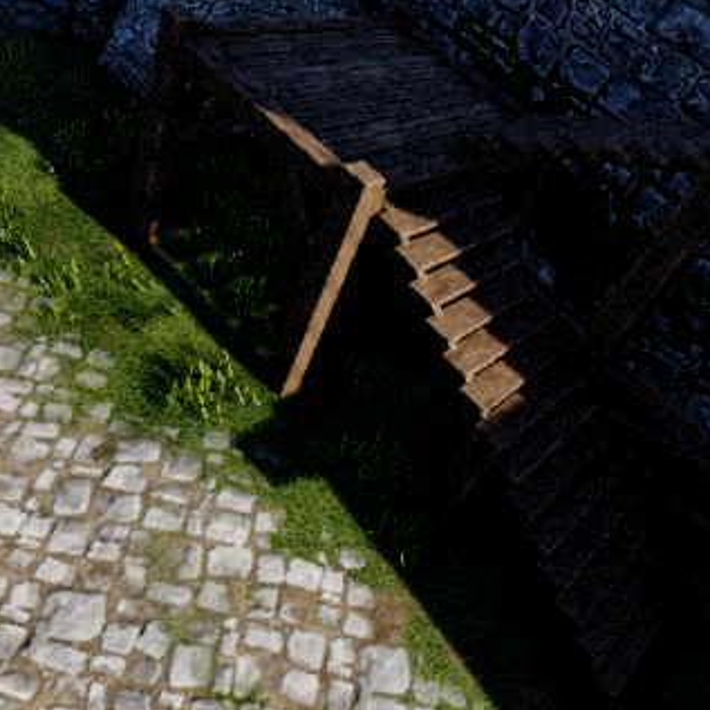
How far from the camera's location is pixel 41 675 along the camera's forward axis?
6.28 meters

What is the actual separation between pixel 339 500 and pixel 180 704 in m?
2.42

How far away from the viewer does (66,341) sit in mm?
8635

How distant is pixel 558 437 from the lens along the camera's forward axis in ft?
25.1

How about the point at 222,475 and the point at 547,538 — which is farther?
the point at 222,475

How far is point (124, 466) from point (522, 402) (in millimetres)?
4123

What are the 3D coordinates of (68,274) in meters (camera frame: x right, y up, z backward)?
(-3.50, 1.07, -9.29)

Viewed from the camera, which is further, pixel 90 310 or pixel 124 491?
pixel 90 310

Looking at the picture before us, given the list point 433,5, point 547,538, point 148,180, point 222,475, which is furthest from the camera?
point 433,5

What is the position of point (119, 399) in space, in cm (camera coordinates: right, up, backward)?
(-252, -43, -829)

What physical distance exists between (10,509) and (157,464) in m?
1.32

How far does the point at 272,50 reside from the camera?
27.1 ft

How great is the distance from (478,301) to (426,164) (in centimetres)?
158

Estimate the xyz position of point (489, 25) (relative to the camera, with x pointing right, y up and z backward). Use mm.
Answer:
(2169, 5298, -10808)

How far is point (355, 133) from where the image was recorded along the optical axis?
24.8ft

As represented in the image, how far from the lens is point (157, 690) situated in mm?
6431

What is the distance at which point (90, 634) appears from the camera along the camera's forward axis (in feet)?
21.6

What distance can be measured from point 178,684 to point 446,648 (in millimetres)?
2500

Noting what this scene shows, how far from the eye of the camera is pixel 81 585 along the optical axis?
6.84 m

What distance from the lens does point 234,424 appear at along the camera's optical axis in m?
8.31

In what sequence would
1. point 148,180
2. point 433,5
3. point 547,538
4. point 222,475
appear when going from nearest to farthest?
point 547,538 < point 222,475 < point 148,180 < point 433,5

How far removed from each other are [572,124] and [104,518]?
22.2 ft
